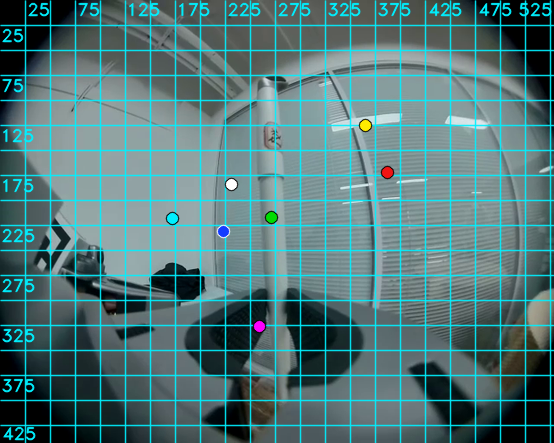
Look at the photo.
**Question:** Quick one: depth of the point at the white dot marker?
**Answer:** 949 mm

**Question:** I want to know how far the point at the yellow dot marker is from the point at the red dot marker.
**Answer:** 299 mm

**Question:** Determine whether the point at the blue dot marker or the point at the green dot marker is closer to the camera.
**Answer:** The point at the green dot marker

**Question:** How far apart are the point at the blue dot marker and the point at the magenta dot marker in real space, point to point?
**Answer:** 943 mm

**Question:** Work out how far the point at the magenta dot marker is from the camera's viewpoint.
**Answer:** 95 mm

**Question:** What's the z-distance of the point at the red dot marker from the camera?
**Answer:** 488 mm

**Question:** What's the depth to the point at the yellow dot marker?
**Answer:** 531 mm

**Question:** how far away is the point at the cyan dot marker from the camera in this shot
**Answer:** 893 mm

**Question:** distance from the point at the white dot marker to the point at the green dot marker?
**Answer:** 962 mm

